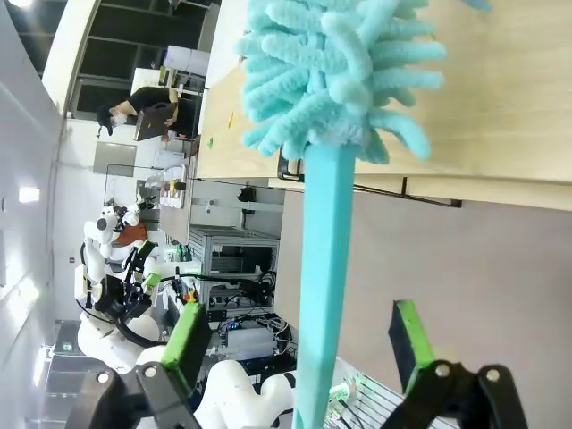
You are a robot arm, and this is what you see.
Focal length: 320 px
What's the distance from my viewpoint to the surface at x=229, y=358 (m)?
2.482m
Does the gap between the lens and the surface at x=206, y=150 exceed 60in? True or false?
False
